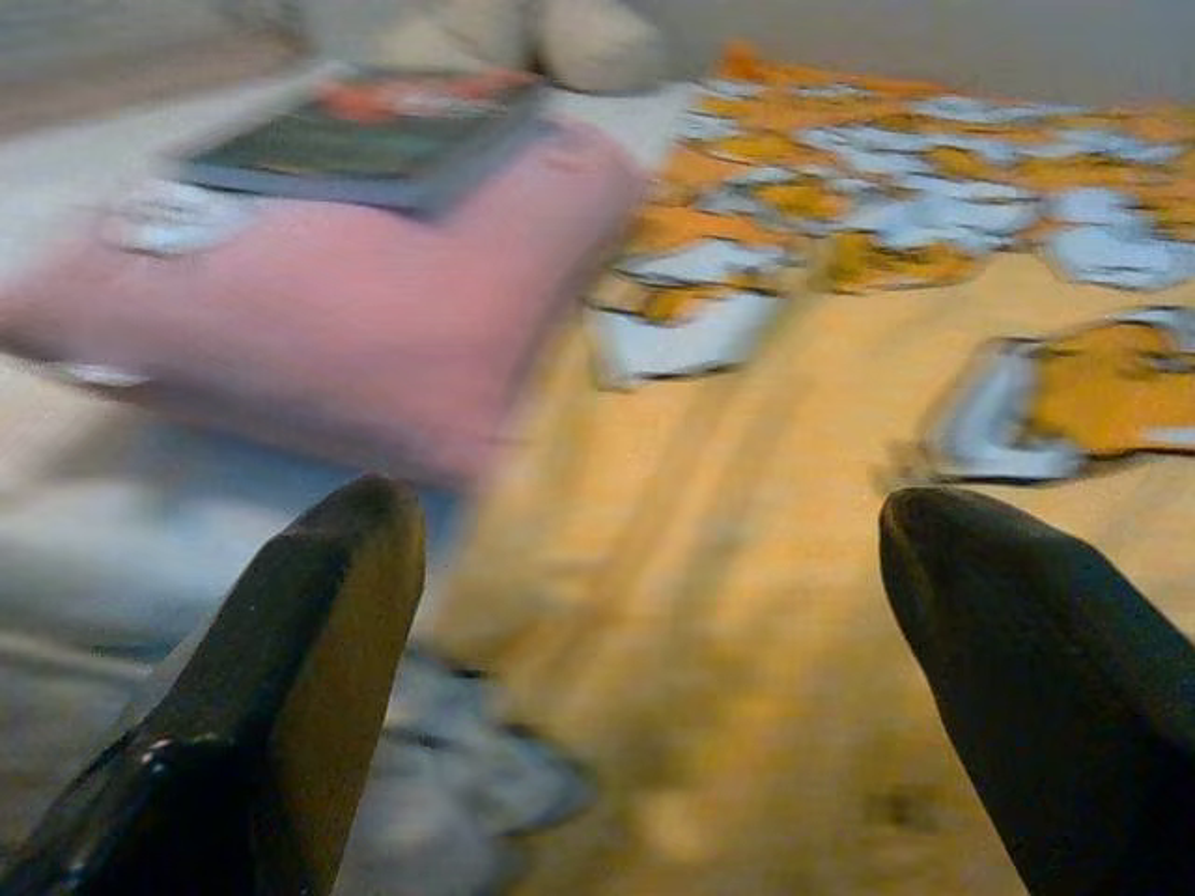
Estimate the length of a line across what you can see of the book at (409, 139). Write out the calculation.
Physical size ≈ 16.3 cm
Opposite edges: (225, 135), (520, 143)
Size in pixels = √((520 - 225)² + (143 - 135)²) = 295 px
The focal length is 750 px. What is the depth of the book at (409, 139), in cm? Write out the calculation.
Depth = focal length · physical size / size in pixels = 750 · 16.3 / 295 = 41.4 cm
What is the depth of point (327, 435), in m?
0.323
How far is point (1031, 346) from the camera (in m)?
0.426
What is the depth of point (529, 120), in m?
0.464
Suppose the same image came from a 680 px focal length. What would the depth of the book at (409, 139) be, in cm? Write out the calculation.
Depth = focal length · physical size / size in pixels = 680 · 16.3 / 295 = 37.6 cm
